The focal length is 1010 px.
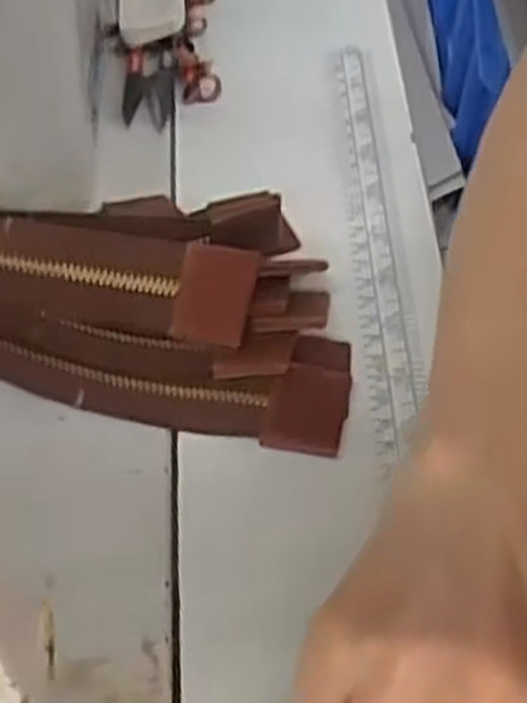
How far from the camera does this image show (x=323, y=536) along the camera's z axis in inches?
12.53

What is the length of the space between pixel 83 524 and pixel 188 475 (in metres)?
0.038

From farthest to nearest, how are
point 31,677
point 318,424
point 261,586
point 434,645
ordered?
1. point 318,424
2. point 261,586
3. point 31,677
4. point 434,645

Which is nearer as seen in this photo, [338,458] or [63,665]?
[63,665]

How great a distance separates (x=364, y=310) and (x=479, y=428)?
117 mm

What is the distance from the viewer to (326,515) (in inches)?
12.71

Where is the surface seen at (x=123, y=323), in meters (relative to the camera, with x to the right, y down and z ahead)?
(-0.050, -0.010, 0.362)

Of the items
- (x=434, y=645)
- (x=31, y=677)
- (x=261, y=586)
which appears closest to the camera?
(x=434, y=645)

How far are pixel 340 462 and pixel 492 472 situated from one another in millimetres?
75

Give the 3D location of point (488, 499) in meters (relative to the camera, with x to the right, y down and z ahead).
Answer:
(0.060, 0.039, 0.265)

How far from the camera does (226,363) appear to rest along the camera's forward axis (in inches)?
13.76

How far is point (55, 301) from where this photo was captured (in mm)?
360

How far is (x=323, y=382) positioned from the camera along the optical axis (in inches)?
13.81

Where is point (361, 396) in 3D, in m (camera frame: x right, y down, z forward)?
(0.035, 0.016, 0.359)

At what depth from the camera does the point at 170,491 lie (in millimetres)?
328

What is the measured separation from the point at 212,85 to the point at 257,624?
257mm

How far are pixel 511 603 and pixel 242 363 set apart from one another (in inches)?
5.60

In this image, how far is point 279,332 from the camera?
14.04 inches

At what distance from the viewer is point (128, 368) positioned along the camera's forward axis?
0.356 meters

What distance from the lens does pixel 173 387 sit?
0.353 metres

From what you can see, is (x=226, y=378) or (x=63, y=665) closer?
(x=63, y=665)

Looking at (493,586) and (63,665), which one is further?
(63,665)

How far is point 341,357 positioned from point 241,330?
41mm
